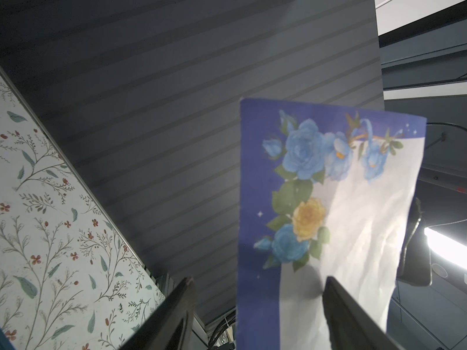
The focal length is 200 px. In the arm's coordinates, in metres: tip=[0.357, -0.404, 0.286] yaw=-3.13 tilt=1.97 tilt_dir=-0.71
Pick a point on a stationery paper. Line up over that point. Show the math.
Stationery paper: pixel (331, 162)
Spot straight below the gripper: (258, 285)
Offset right in the picture ≈ -0.024 m (as if seen from straight overhead; perspective puts the point's pixel right of the landing spot)
Offset up in the picture ≈ -0.031 m (as if seen from straight overhead; perspective puts the point's pixel above the landing spot)
Picture right, in the arm's axes = (cos(yaw), sin(yaw)) = (cos(-3.13), sin(-3.13)) = (-1.000, -0.012)
Picture up, in the arm's axes = (-sin(yaw), cos(yaw)) = (0.012, -1.000)
Move = offset right × picture right + offset up × picture up = -0.024 × (-1.000, -0.012) + (-0.031) × (0.012, -1.000) = (0.024, 0.031) m
Target = tip + move = (0.357, -0.404) + (0.024, 0.031) = (0.381, -0.373) m
Distance to move = √(0.024² + 0.031²) = 0.039 m
Lined up to begin with (within 0.02 m)? 0.039 ≥ 0.02, so no
